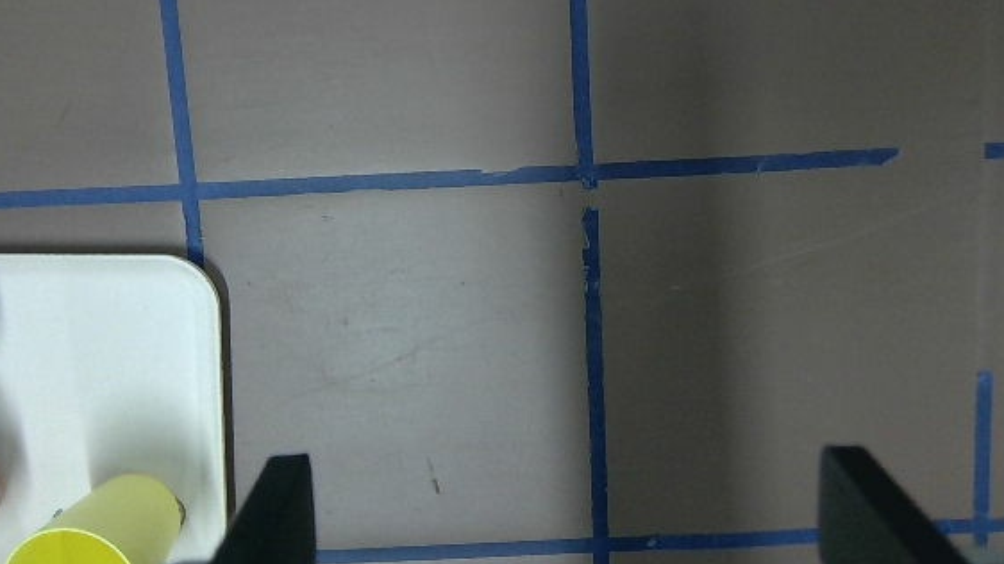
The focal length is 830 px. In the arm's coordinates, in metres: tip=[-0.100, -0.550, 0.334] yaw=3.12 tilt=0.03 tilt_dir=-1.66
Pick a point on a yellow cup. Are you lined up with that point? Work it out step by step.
Yellow cup: at (118, 532)
Spot straight below the gripper: (522, 221)
Error right in the picture ~ -0.225 m
Error up in the picture ~ -0.160 m
Picture right, in the arm's axes = (cos(yaw), sin(yaw)) = (cos(3.12), sin(3.12)) = (-1.000, 0.022)
Picture up, in the arm's axes = (-sin(yaw), cos(yaw)) = (-0.022, -1.000)
Move = error right * picture right + error up * picture up = -0.225 * (-1.000, 0.022) + (-0.160) * (-0.022, -1.000) = (0.229, 0.155) m
Goal = tip + move = (-0.100, -0.550) + (0.229, 0.155) = (0.129, -0.395) m
Length of the move = sqrt(0.229**2 + 0.155**2) = 0.277 m
Lined up (within 0.02 m)? 0.277 >= 0.02, so no
